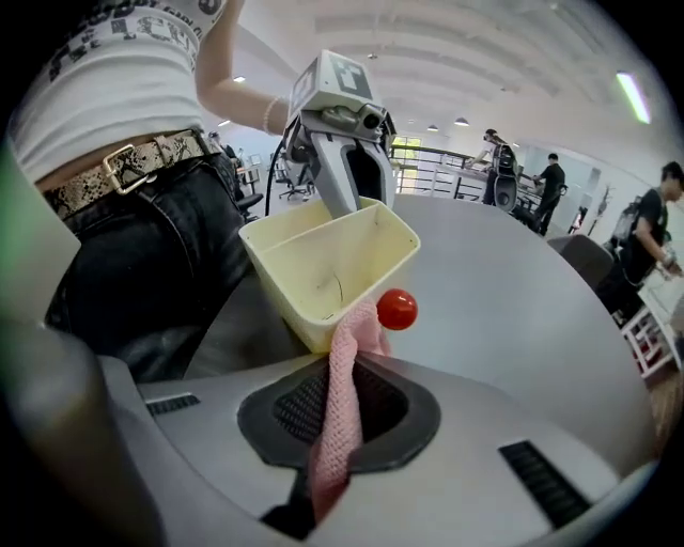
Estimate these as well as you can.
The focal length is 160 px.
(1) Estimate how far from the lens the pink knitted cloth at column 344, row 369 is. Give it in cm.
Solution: Estimated at 8.4 cm.
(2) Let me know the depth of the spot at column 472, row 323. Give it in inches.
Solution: Roughly 6.0 in.
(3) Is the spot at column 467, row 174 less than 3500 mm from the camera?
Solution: Yes
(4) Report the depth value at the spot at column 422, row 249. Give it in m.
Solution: 0.271 m, roughly.
